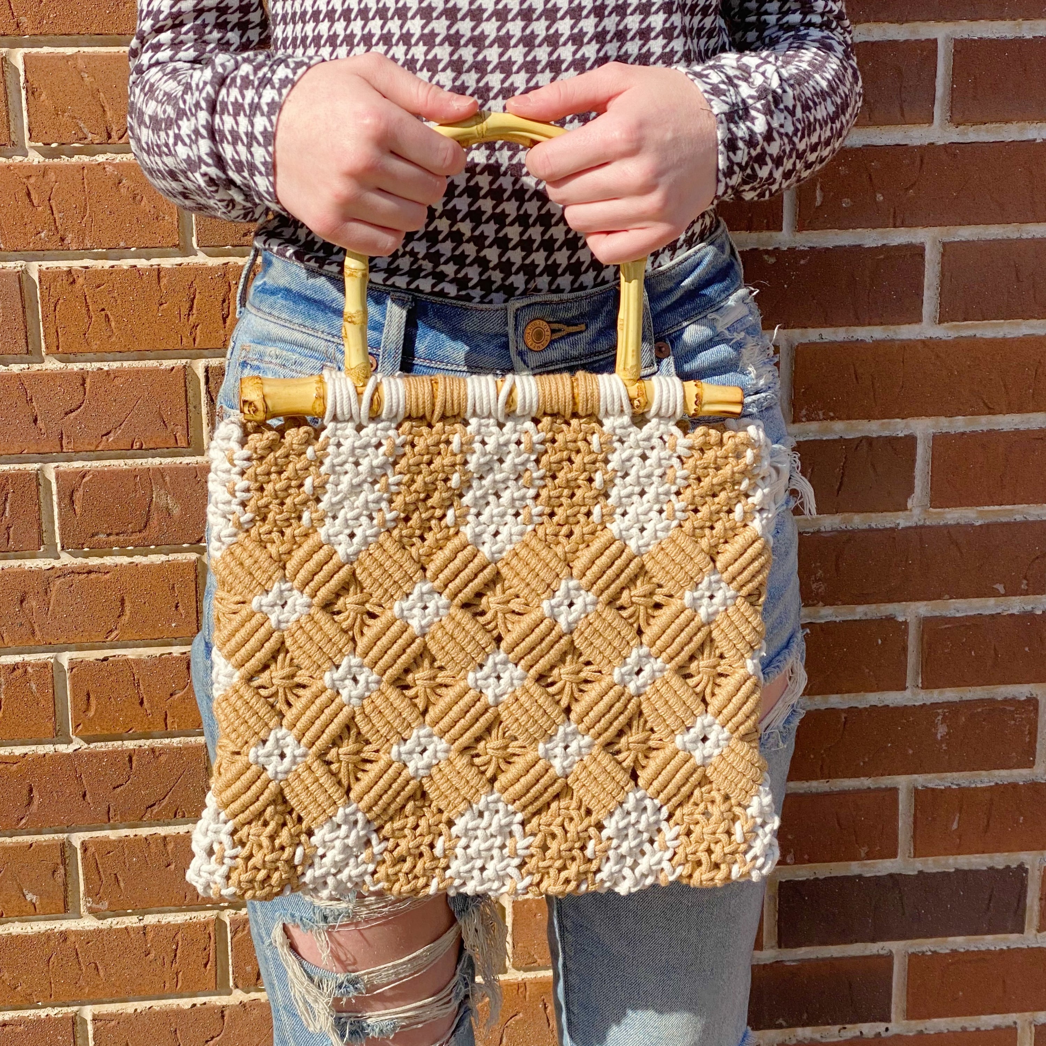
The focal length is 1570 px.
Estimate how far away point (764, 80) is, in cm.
86.1
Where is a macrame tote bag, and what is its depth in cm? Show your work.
Location: (485, 628)
Endpoints: (228, 891), (724, 389)
Size in the image = √((724 - 228)² + (891 - 389)²) = 706 px
Real size ≈ 38.5 cm
Depth = focal length × real size / size in the image = 1570 × 38.5 / 706 = 85.6 cm
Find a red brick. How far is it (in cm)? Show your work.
Location: (916, 738)
Endpoints: (797, 747), (1036, 730)
Size in the image = √((1036 - 797)² + (747 - 730)²) = 240 px
Real size ≈ 19.3 cm
Depth = focal length × real size / size in the image = 1570 × 19.3 / 240 = 126.3 cm
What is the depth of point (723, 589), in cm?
87.3
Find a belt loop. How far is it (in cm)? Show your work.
Location: (393, 334)
Endpoints: (387, 373), (399, 294)
Size in the image = √((399 - 387)² + (373 - 294)²) = 80 px
Real size ≈ 4.5 cm
Depth = focal length × real size / size in the image = 1570 × 4.5 / 80 = 88.3 cm
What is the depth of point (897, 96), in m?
1.131
